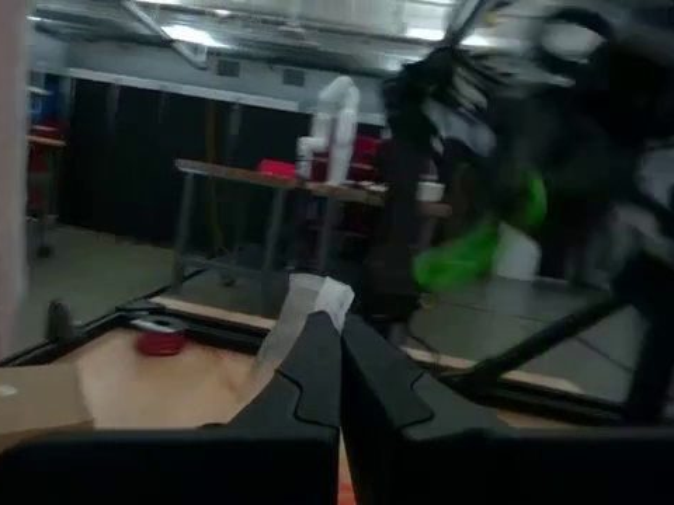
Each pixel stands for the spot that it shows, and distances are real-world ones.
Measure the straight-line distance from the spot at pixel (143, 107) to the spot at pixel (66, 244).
Close to 1.60 meters.
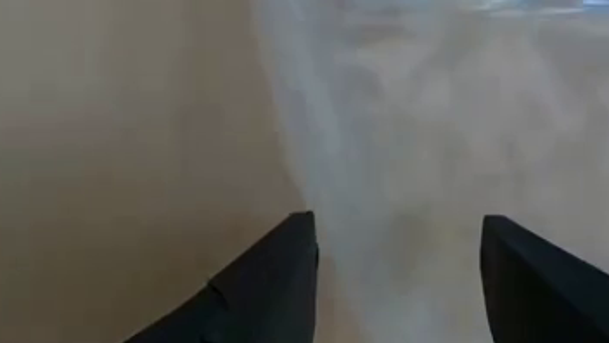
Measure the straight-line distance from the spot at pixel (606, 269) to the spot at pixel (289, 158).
Close to 0.11 meters.
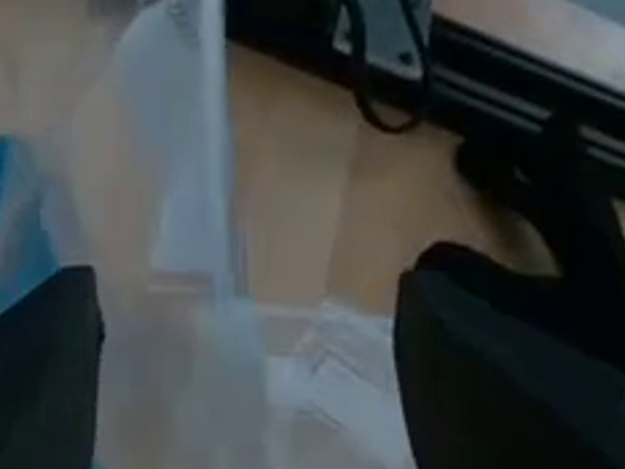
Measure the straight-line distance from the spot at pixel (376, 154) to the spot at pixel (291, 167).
Close to 0.05 meters.
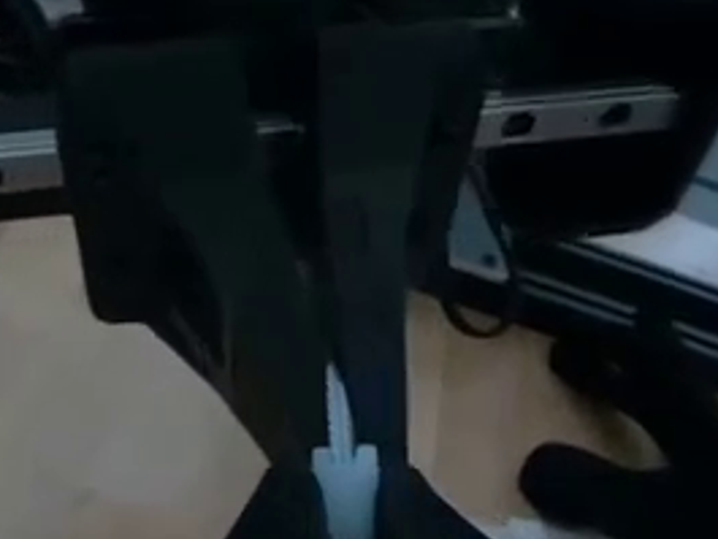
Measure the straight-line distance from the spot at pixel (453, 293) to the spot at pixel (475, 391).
Close to 0.06 meters.
